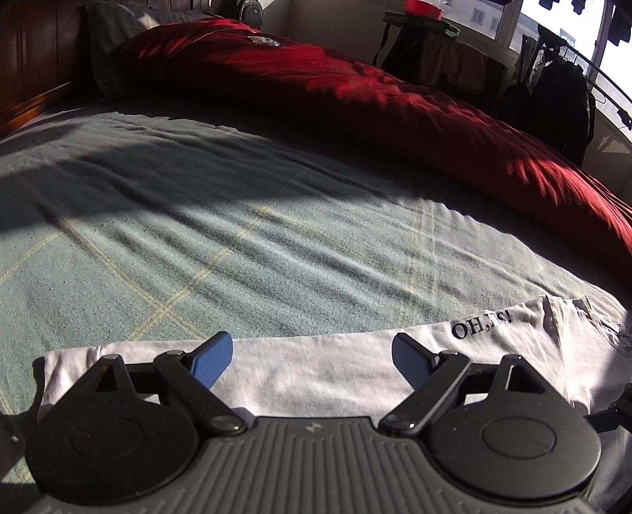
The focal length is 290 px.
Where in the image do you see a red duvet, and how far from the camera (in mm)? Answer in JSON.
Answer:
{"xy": [395, 103], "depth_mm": 460}

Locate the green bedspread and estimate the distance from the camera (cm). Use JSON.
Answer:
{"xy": [198, 237], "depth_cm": 24.7}

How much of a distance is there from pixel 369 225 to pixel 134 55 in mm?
748

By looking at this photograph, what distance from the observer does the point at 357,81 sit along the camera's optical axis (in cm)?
52.0

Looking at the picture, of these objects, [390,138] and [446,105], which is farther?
[446,105]

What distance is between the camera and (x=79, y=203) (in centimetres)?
24.3

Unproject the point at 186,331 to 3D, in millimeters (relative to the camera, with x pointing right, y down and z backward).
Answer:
(-85, 43, -181)

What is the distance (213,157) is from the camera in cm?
35.9

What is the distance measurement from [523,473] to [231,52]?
72.6cm

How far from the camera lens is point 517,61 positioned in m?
1.19

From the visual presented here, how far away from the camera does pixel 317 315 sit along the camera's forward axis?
0.713ft

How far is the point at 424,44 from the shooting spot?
1.12 metres

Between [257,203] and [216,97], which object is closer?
[257,203]

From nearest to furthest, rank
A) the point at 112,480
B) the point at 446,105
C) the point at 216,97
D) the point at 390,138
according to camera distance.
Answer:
the point at 112,480 → the point at 390,138 → the point at 216,97 → the point at 446,105

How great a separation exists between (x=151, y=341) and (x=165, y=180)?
21.4 centimetres

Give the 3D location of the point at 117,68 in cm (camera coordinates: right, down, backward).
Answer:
(-52.2, -53.1, -52.1)

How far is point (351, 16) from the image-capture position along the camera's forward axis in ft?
4.99

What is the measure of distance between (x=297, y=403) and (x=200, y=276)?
0.12 m

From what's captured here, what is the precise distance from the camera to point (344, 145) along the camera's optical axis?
1.573 ft
